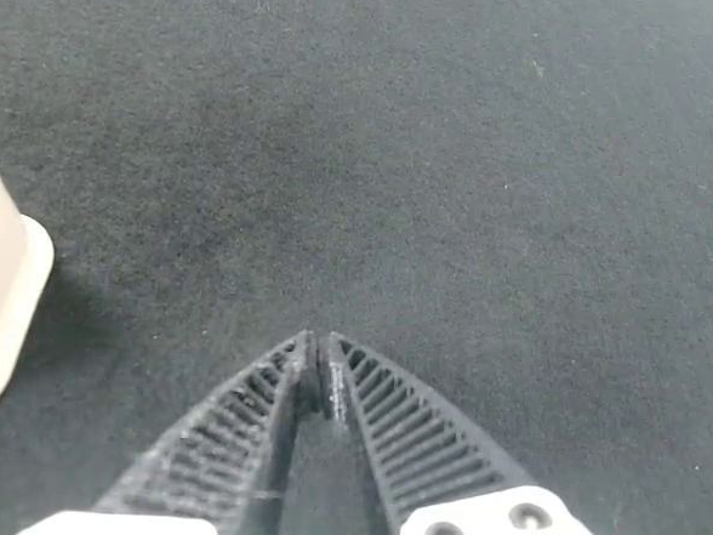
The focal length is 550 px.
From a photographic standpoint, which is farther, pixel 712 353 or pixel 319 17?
pixel 319 17

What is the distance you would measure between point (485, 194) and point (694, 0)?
217 millimetres

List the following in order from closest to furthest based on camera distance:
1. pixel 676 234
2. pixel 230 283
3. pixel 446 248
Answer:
pixel 230 283 < pixel 446 248 < pixel 676 234

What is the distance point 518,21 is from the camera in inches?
10.76

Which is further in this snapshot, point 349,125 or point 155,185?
point 349,125

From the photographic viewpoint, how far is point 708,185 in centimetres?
25.1

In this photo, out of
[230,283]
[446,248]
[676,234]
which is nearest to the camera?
[230,283]

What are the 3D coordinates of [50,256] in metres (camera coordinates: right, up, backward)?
(-0.092, 0.003, -0.166)

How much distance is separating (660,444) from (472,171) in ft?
0.392

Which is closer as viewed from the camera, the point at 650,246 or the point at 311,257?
the point at 311,257

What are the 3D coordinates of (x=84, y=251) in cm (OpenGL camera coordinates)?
(-8.6, 0.5, -17.4)

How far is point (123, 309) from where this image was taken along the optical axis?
6.64 inches

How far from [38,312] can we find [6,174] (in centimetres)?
5.1

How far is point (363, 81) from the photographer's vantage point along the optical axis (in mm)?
232

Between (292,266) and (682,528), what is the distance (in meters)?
0.152

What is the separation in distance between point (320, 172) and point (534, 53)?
0.133 meters

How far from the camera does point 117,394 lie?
0.158 metres

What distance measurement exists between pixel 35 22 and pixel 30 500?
0.171 metres

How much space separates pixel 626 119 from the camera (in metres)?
0.258

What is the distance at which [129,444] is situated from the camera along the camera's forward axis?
0.153 metres

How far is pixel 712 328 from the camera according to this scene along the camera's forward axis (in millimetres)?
215

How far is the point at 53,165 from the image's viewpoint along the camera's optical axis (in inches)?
7.28

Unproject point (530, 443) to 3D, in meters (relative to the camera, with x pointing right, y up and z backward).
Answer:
(0.056, -0.057, -0.178)
